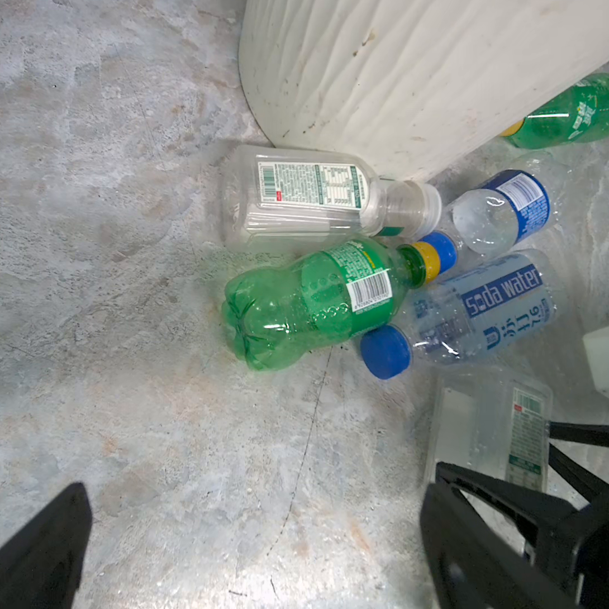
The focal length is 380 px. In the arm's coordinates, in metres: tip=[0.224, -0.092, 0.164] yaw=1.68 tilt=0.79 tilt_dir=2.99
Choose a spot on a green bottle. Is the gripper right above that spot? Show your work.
Green bottle: at (581, 116)
Where the gripper would land: (188, 443)
Error right in the picture ≈ 0.343 m
Error up in the picture ≈ 0.260 m
Picture right, in the arm's axes = (cos(yaw), sin(yaw)) = (cos(1.68), sin(1.68)) = (-0.109, 0.994)
Picture up, in the arm's axes = (-sin(yaw), cos(yaw)) = (-0.994, -0.109)
Move = error right · picture right + error up · picture up = 0.343 · (-0.109, 0.994) + 0.260 · (-0.994, -0.109) = (-0.296, 0.313) m
Target = tip + move = (0.224, -0.092) + (-0.296, 0.313) = (-0.072, 0.221) m
Length of the move = √((-0.296)² + 0.313²) = 0.431 m
Lined up (within 0.02 m)? 0.431 ≥ 0.02, so no
